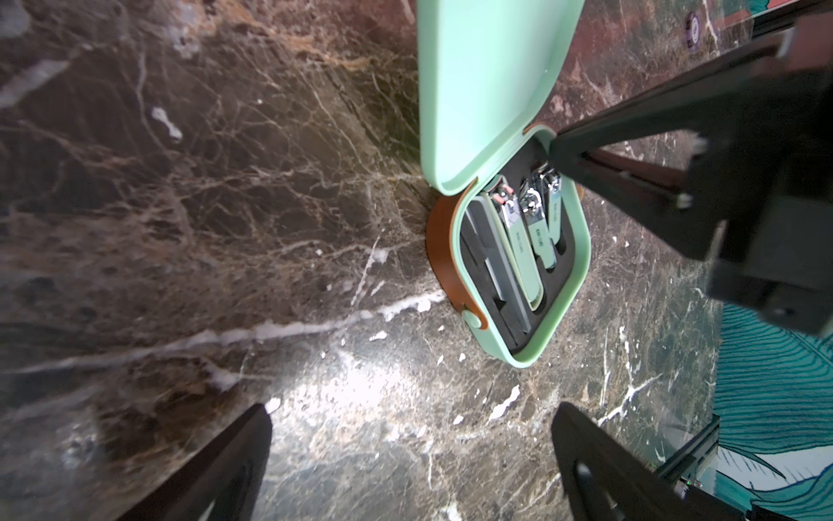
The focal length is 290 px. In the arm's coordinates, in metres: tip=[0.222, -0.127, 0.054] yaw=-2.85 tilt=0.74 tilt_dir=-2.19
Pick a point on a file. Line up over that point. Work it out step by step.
File: at (500, 270)
Where the gripper would land: (355, 372)
Gap right in the image ~ 0.070 m
Gap up in the image ~ 0.039 m
Image right, in the arm's axes = (cos(yaw), sin(yaw)) = (cos(-2.85), sin(-2.85)) = (-0.958, -0.287)
Image up, in the arm's axes = (-sin(yaw), cos(yaw)) = (0.287, -0.958)
Move = gap right * image right + gap up * image up = 0.070 * (-0.958, -0.287) + 0.039 * (0.287, -0.958) = (-0.056, -0.057) m
New position = tip + move = (0.222, -0.127) + (-0.056, -0.057) = (0.166, -0.184) m
Distance to move = sqrt((-0.056)**2 + (-0.057)**2) = 0.080 m
Lined up before the move (within 0.02 m)? 0.080 >= 0.02, so no
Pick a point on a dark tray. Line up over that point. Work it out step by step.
Dark tray: at (471, 239)
Where the gripper would land: (355, 372)
Gap right in the image ~ 0.055 m
Gap up in the image ~ 0.054 m
Image right, in the arm's axes = (cos(yaw), sin(yaw)) = (cos(-2.85), sin(-2.85)) = (-0.958, -0.287)
Image up, in the arm's axes = (-sin(yaw), cos(yaw)) = (0.287, -0.958)
Move = gap right * image right + gap up * image up = 0.055 * (-0.958, -0.287) + 0.054 * (0.287, -0.958) = (-0.037, -0.068) m
New position = tip + move = (0.222, -0.127) + (-0.037, -0.068) = (0.185, -0.195) m
Distance to move = sqrt((-0.037)**2 + (-0.068)**2) = 0.077 m
Lined up before the move (within 0.02 m)? 0.077 >= 0.02, so no
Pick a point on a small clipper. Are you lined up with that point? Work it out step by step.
Small clipper: at (555, 212)
Where the gripper would land: (355, 372)
Gap right in the image ~ 0.121 m
Gap up in the image ~ 0.069 m
Image right, in the arm's axes = (cos(yaw), sin(yaw)) = (cos(-2.85), sin(-2.85)) = (-0.958, -0.287)
Image up, in the arm's axes = (-sin(yaw), cos(yaw)) = (0.287, -0.958)
Move = gap right * image right + gap up * image up = 0.121 * (-0.958, -0.287) + 0.069 * (0.287, -0.958) = (-0.096, -0.101) m
New position = tip + move = (0.222, -0.127) + (-0.096, -0.101) = (0.126, -0.228) m
Distance to move = sqrt((-0.096)**2 + (-0.101)**2) = 0.139 m
Lined up (within 0.02 m)? 0.139 >= 0.02, so no
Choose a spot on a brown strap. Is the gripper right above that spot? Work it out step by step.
Brown strap: at (440, 242)
Where the gripper would land: (355, 372)
Gap right in the image ~ 0.037 m
Gap up in the image ~ 0.053 m
Image right, in the arm's axes = (cos(yaw), sin(yaw)) = (cos(-2.85), sin(-2.85)) = (-0.958, -0.287)
Image up, in the arm's axes = (-sin(yaw), cos(yaw)) = (0.287, -0.958)
Move = gap right * image right + gap up * image up = 0.037 * (-0.958, -0.287) + 0.053 * (0.287, -0.958) = (-0.020, -0.061) m
New position = tip + move = (0.222, -0.127) + (-0.020, -0.061) = (0.202, -0.188) m
Distance to move = sqrt((-0.020)**2 + (-0.061)**2) = 0.064 m
Lined up (within 0.02 m)? 0.064 >= 0.02, so no
